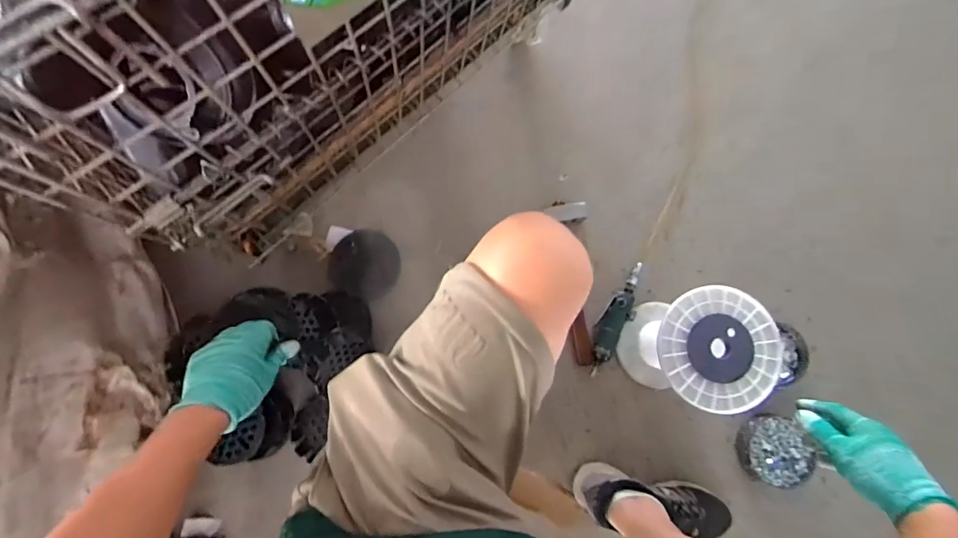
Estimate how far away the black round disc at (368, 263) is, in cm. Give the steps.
Edge pixels: (365, 228), (365, 301)
Actual size ≈ 14.7 cm
Size in the image = 301 - 228 = 73 px
Focal length ≈ 430 px
Depth = focal length × actual size / size in the image = 430 × 14.7 / 73 = 86.6 cm
